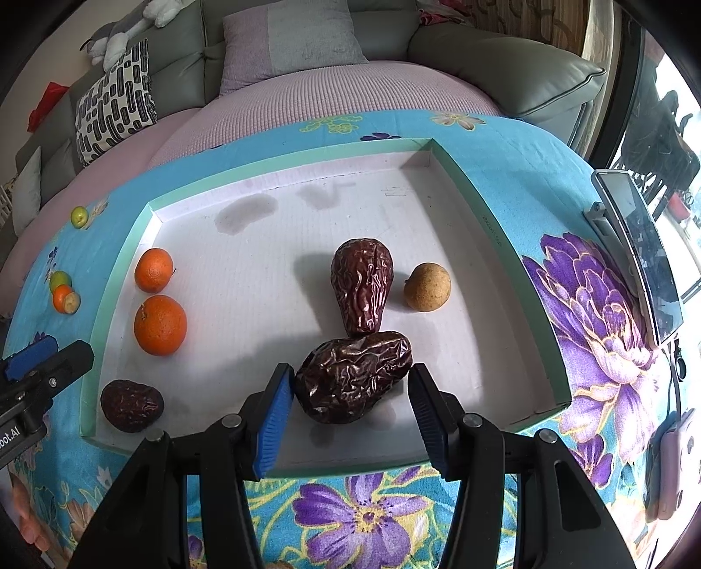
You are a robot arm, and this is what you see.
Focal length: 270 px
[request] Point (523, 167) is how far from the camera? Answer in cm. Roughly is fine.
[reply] Somewhere near 22 cm.
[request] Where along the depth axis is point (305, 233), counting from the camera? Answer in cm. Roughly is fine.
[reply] Somewhere near 19 cm.
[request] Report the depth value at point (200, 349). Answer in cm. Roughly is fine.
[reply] Depth: 15 cm.
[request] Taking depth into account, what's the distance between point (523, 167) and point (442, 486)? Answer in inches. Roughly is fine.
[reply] Approximately 12 in.
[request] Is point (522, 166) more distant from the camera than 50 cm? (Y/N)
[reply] N
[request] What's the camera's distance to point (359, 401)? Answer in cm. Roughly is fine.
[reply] About 11 cm.
